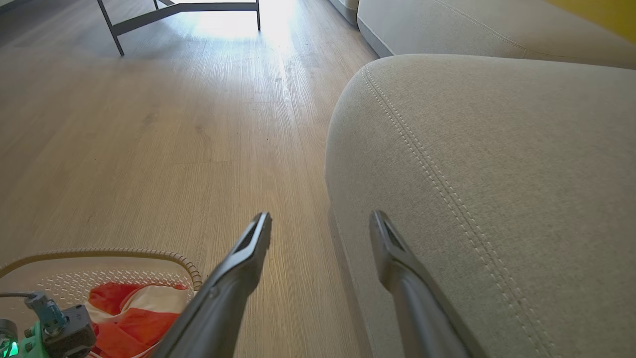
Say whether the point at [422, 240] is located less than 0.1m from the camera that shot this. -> No
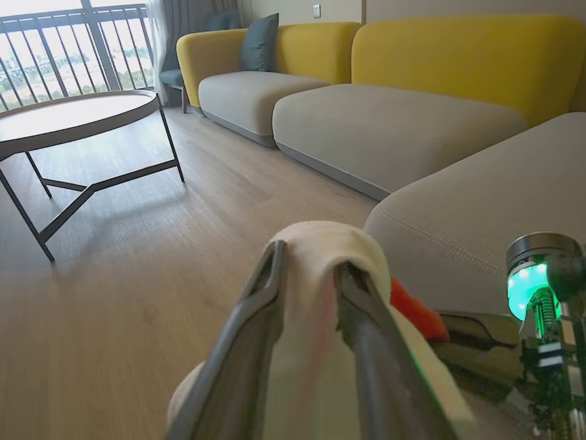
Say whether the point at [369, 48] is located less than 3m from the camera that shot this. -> Yes
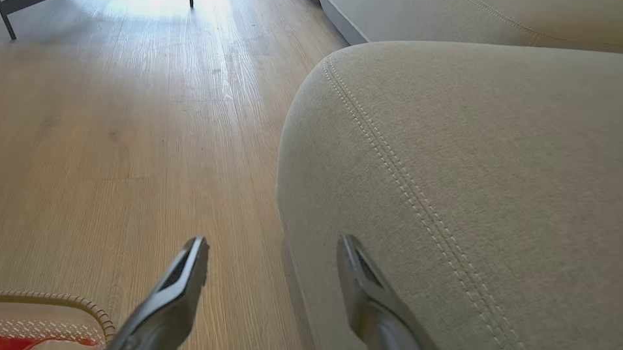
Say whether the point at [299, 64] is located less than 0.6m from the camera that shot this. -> No
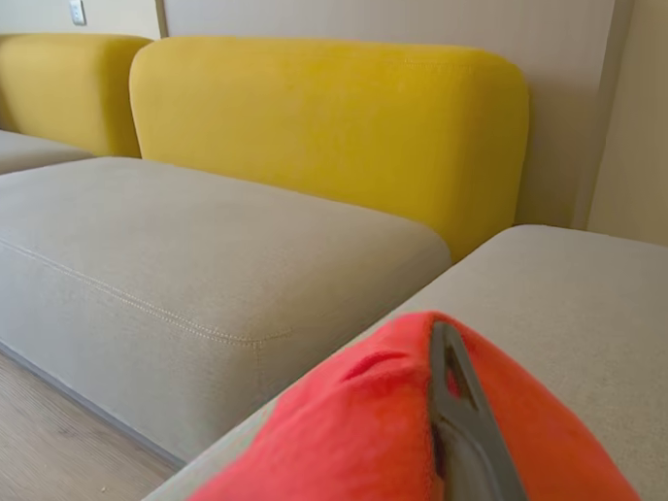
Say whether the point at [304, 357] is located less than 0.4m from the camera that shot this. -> No
